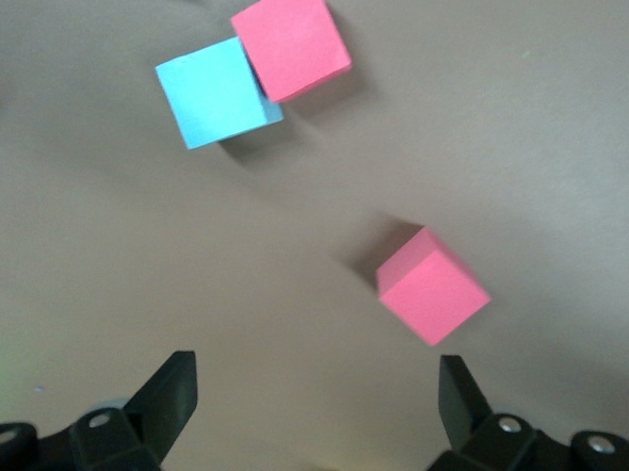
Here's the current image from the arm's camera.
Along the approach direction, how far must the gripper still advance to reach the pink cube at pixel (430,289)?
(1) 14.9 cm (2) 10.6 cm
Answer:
1
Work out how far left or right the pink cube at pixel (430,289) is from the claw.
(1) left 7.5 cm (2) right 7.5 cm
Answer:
2
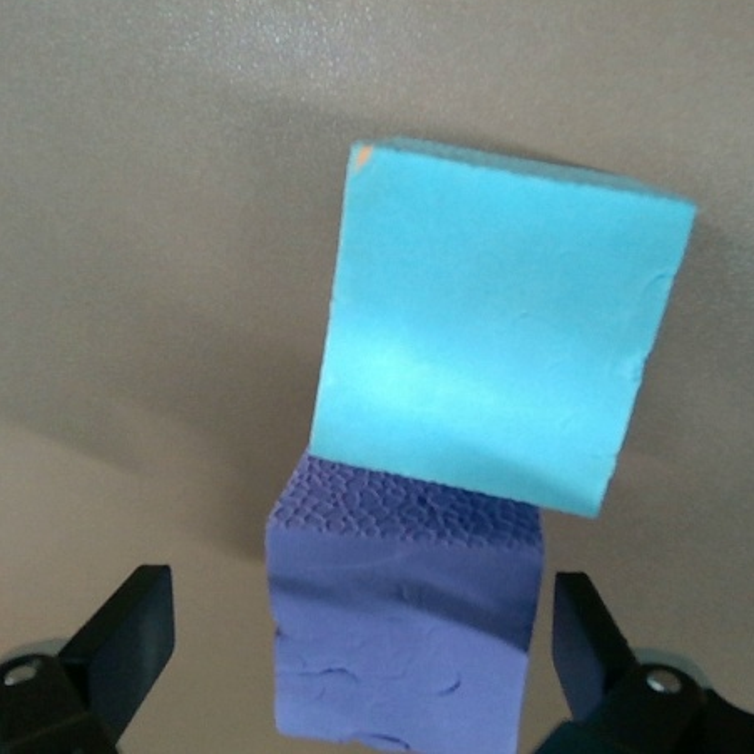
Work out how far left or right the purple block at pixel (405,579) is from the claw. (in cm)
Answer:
Right 1.1 cm.
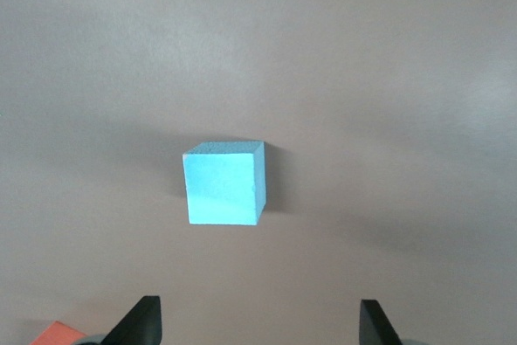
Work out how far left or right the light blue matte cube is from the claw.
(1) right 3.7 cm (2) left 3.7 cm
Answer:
2
